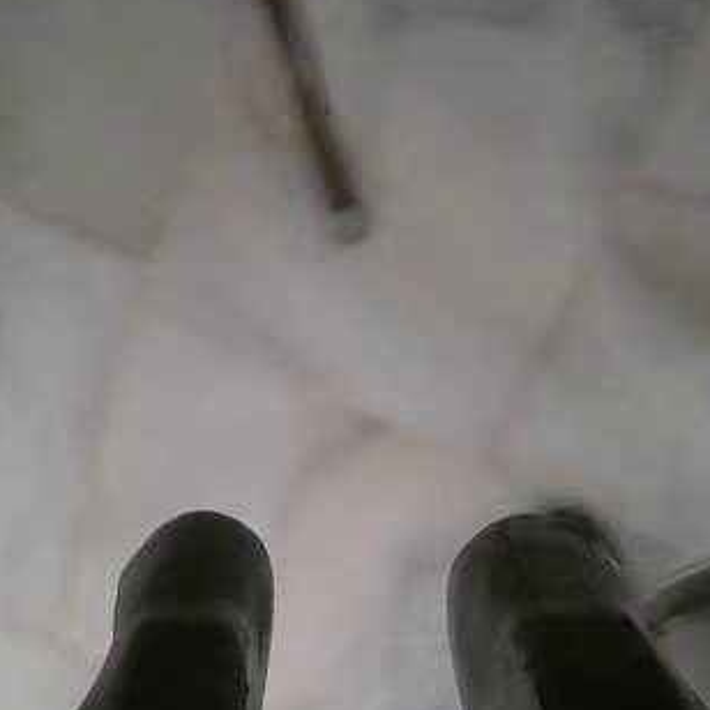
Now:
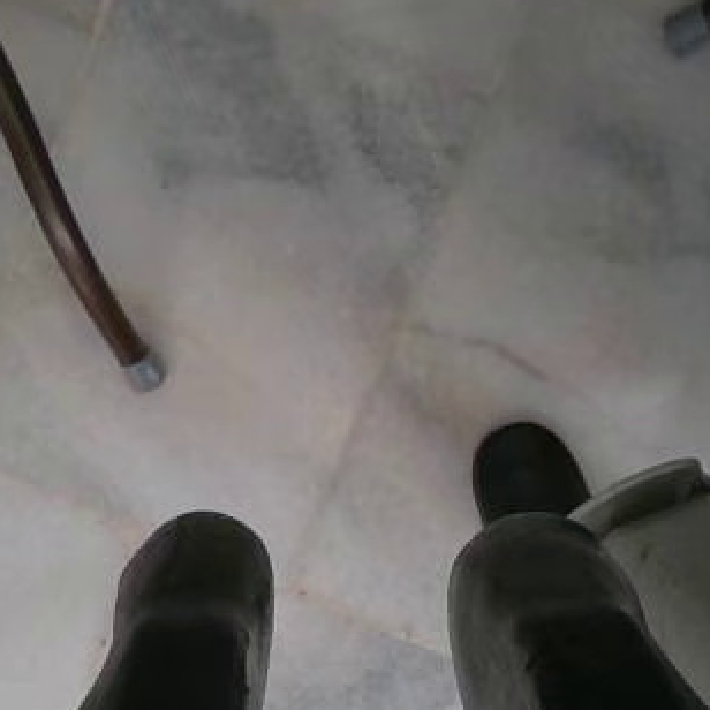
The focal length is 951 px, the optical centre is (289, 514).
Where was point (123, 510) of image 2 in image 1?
[311, 373]
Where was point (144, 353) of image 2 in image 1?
[351, 203]
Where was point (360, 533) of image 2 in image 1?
[570, 404]
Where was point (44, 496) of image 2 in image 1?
[232, 356]
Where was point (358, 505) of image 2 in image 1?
[569, 374]
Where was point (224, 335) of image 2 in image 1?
[435, 189]
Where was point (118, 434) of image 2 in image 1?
[315, 292]
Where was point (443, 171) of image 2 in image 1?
[685, 16]
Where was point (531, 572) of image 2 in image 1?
on the gripper
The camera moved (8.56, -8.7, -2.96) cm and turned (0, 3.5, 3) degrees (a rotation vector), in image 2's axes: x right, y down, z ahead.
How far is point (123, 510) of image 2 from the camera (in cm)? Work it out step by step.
In image 1: (311, 373)
Lens distortion: small
With the camera's turn undone = (311, 373) rotated by (0, -3.5, -3) degrees = (245, 373)
Parallax in y = 373 - 510 = -137 px
Pixels from centre = 373 - 514 = -141 px
Depth = (focal length * move down - pixels from centre * move ahead) / parallax = (951 * (-8.7) - (-141) * (-2.96)) / (-137) = (-8273.7 - 417.36) / (-137) = -8691.06 / (-137) = 63.4 cm
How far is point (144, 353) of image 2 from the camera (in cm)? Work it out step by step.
In image 1: (351, 203)
Lens distortion: small
With the camera's turn undone = (351, 203) rotated by (0, -3.5, -3) degrees = (277, 202)
Parallax in y = 202 - 353 = -151 px
Pixels from centre = 202 - 514 = -312 px
Depth = (focal length * move down - pixels from centre * move ahead) / parallax = (951 * (-8.7) - (-312) * (-2.96)) / (-151) = (-8273.7 - 923.52) / (-151) = -9197.22 / (-151) = 60.9 cm
